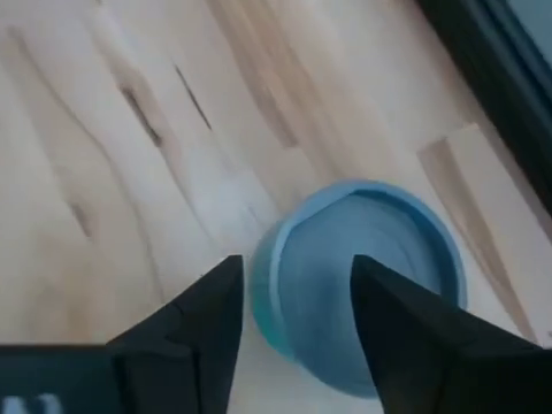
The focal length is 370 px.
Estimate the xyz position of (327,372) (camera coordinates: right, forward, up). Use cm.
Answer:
(1.6, 11.7, -5.2)

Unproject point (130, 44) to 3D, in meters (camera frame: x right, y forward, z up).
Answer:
(-0.062, 0.157, 0.070)

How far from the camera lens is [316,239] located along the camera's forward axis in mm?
128

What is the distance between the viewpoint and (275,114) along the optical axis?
16.6 cm

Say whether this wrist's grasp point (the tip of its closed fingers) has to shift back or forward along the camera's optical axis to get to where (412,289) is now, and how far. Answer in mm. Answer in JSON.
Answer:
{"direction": "back", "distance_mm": 27}

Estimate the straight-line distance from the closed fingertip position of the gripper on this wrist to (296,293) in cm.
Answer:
1.5

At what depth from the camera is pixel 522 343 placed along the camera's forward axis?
0.211 ft

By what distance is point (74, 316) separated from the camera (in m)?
0.12

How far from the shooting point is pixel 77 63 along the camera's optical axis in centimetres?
14.9

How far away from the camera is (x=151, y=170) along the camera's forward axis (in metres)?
0.14

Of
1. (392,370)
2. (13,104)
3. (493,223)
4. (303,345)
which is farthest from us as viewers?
(493,223)

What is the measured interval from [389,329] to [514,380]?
0.03 meters

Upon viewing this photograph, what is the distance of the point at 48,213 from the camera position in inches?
5.16

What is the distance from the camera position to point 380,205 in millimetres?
136

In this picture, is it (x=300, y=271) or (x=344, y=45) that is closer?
(x=300, y=271)

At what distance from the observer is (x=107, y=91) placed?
149 mm

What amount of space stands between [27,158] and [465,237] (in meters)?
0.19

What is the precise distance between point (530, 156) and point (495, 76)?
1.76 inches

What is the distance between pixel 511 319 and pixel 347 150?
0.10 m

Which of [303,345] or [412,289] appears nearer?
[412,289]

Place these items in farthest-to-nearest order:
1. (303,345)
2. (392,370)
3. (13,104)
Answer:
(13,104) > (303,345) > (392,370)

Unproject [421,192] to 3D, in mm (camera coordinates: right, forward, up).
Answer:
(67, 175, 7)

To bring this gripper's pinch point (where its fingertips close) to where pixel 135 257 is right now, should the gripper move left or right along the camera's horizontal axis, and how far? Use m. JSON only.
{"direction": "left", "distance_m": 0.058}

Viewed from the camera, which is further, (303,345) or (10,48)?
(10,48)

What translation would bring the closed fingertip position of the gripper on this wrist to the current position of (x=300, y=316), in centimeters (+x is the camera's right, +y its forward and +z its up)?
(0.2, 1.1, -1.6)

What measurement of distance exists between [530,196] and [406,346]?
0.16 metres

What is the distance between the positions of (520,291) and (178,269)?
0.15 metres
